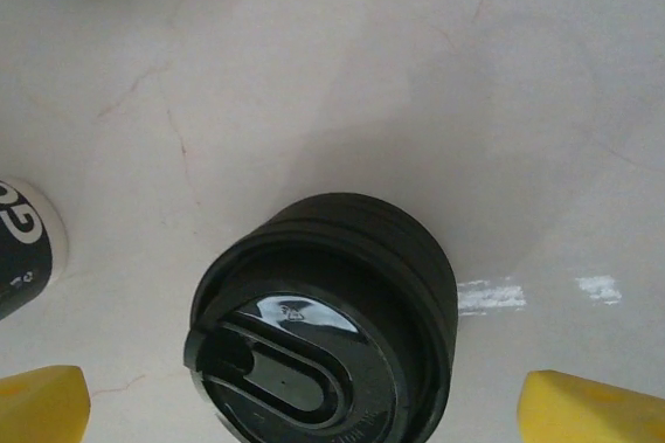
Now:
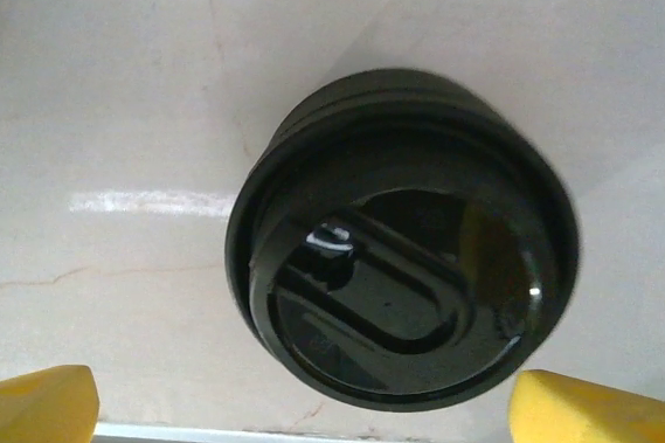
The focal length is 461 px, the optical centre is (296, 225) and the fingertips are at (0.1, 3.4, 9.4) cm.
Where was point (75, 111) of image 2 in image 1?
[121, 263]
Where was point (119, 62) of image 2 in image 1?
[142, 226]
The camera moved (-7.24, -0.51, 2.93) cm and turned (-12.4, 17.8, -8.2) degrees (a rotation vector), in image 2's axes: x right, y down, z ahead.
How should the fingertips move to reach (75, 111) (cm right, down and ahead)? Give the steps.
Match in image 1: (121, 263)
Lens distortion: small
Corrected for the turn = (121, 263) rotated by (12.4, -17.8, 8.2) degrees = (-72, 117)
Parallax in x = -72 - 75 = -147 px
Pixels from centre = -72 - 296 = -368 px
Depth = (focal length · move right - pixels from centre · move ahead) / parallax = (461 · (-7.24) - (-368) · 2.93) / (-147) = (-3337.64 - (-1078.24)) / (-147) = -2259.4 / (-147) = 15.4 cm
Right of the camera = (x - centre x) · depth / focal length = (75 - 296) · 15.4 / 461 = -7.4 cm
Down from the camera = (y - centre y) · depth / focal length = (111 - 225) · 15.4 / 461 = -3.8 cm
From the fingertips = (right, down, depth) - fingertips = (-7.4, -3.8, 15.4) - (0.1, 3.4, 9.4) = (-7.5, -7.2, 6.0) cm
If I closed now, would that point be between the fingertips? no
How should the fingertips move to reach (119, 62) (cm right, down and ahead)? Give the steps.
Match in image 1: (142, 226)
Lens distortion: small
Corrected for the turn = (142, 226) rotated by (12.4, -17.8, 8.2) degrees = (-41, 76)
Parallax in x = -41 - 119 = -160 px
Pixels from centre = -41 - 296 = -337 px
Depth = (focal length · move right - pixels from centre · move ahead) / parallax = (461 · (-7.24) - (-337) · 2.93) / (-160) = (-3337.64 - (-987.41)) / (-160) = -2350.23 / (-160) = 14.7 cm
Right of the camera = (x - centre x) · depth / focal length = (119 - 296) · 14.7 / 461 = -5.6 cm
Down from the camera = (y - centre y) · depth / focal length = (62 - 225) · 14.7 / 461 = -5.2 cm
From the fingertips = (right, down, depth) - fingertips = (-5.6, -5.2, 14.7) - (0.1, 3.4, 9.4) = (-5.7, -8.6, 5.3) cm
If I closed now, would that point be between the fingertips? no
